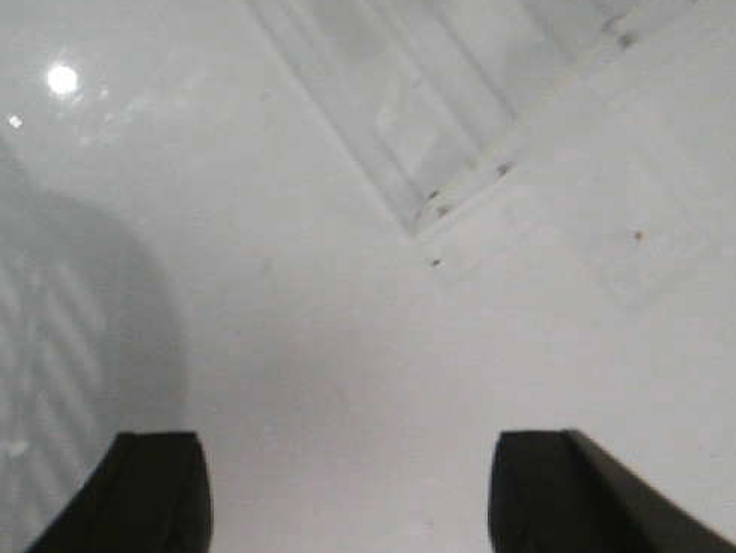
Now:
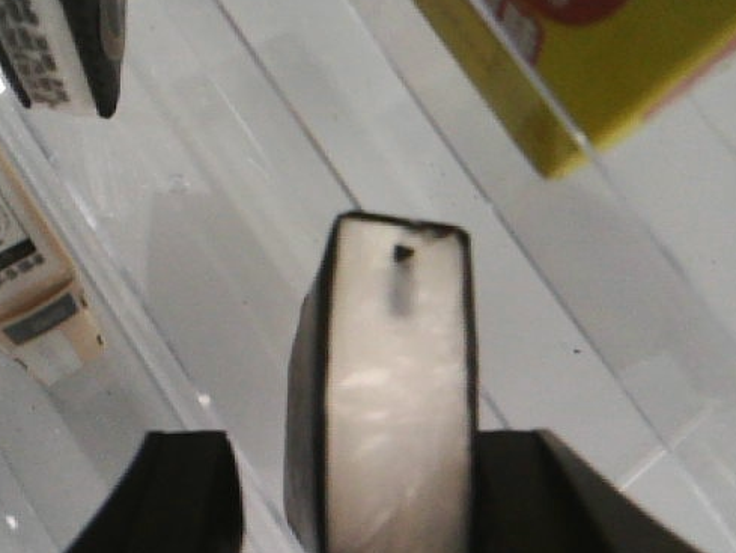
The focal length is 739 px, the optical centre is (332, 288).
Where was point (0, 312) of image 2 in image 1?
out of view
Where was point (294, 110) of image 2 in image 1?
out of view
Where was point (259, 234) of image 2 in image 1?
out of view
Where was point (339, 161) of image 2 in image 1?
out of view
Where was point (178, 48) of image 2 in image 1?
out of view
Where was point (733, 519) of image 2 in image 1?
out of view
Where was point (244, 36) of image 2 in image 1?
out of view
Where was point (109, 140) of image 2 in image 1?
out of view
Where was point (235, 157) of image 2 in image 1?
out of view
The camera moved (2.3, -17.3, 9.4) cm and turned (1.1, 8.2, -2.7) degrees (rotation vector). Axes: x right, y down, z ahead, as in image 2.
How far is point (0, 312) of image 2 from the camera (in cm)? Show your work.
Match in image 1: out of view, so can't triangulate
Depth by eye: about 16.4 cm
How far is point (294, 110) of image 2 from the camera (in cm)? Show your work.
Match in image 1: out of view, so can't triangulate
Depth by eye: about 29.2 cm
